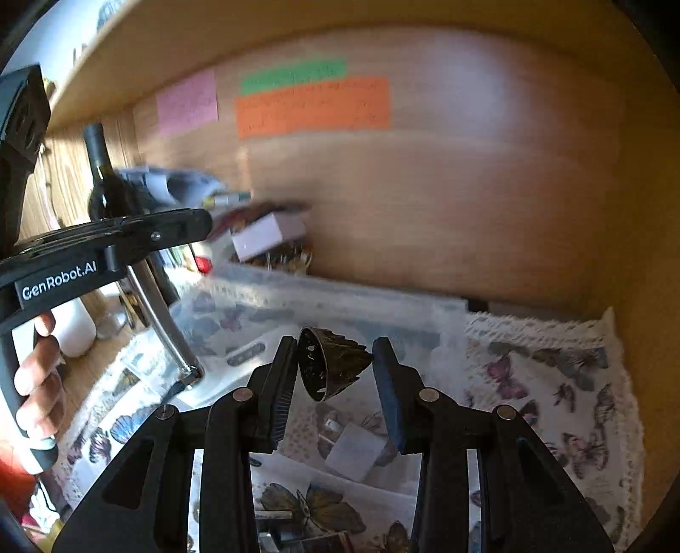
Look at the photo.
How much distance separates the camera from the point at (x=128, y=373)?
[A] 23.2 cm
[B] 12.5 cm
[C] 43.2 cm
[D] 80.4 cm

[A]

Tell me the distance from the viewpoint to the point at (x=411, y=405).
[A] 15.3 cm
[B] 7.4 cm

[B]

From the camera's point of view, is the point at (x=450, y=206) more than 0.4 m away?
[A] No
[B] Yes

[A]

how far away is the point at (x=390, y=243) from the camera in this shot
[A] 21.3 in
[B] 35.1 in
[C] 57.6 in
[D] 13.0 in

[D]

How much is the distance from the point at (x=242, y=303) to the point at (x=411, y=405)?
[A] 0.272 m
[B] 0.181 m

[A]

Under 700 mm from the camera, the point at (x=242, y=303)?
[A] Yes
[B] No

[A]

